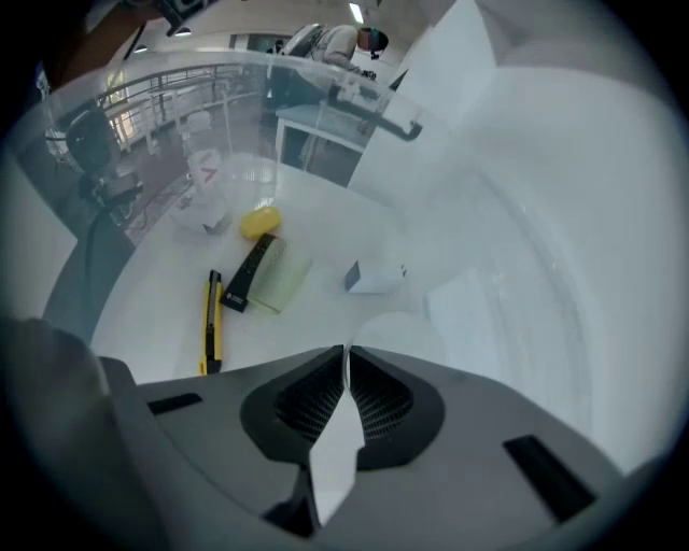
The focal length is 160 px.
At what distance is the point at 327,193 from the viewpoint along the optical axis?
41.7 centimetres

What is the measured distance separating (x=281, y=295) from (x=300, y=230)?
6.48 inches

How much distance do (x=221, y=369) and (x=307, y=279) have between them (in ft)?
0.651

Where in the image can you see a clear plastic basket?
(214,81)

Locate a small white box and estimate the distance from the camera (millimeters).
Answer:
(370, 279), 275 millimeters

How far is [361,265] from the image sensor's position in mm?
275

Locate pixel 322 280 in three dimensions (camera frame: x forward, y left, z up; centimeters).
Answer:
(29.9, 4.8, -1.5)

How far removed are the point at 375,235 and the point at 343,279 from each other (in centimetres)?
16.0

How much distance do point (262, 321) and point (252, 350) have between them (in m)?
0.046

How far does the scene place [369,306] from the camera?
0.308 m

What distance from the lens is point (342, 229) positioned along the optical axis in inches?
14.79

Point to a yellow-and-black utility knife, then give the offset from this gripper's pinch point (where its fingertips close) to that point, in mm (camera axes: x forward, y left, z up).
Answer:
[214,322], offset (84, 184, -19)

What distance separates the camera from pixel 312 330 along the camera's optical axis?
25.0 centimetres

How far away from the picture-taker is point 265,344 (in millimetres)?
214

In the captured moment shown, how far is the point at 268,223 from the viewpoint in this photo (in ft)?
0.951

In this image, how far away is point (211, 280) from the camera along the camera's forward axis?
213 millimetres

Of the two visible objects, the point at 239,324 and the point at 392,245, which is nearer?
the point at 239,324

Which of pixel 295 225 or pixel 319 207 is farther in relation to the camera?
pixel 319 207

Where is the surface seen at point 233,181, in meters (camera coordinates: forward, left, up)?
(0.305, 0.269, 0.213)

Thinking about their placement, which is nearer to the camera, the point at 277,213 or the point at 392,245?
the point at 277,213
